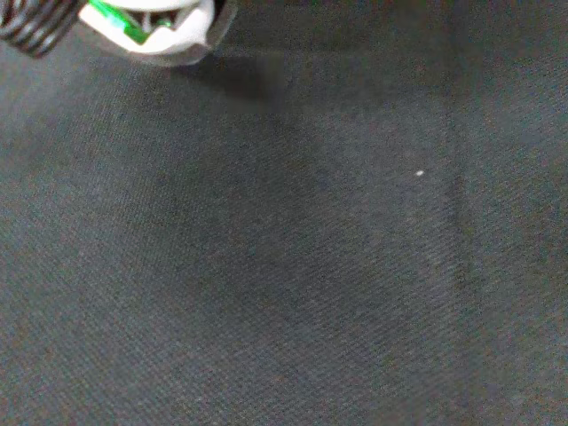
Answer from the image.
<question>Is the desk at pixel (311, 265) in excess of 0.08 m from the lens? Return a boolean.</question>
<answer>true</answer>
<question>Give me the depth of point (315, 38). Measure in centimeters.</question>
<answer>about 13.2 cm</answer>
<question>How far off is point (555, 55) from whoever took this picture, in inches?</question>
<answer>about 4.9 in</answer>
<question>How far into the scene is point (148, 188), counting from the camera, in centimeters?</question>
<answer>about 11.3 cm</answer>
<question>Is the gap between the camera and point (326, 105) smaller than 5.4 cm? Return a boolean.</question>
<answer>false</answer>
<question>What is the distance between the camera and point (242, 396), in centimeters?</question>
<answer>about 9.1 cm</answer>
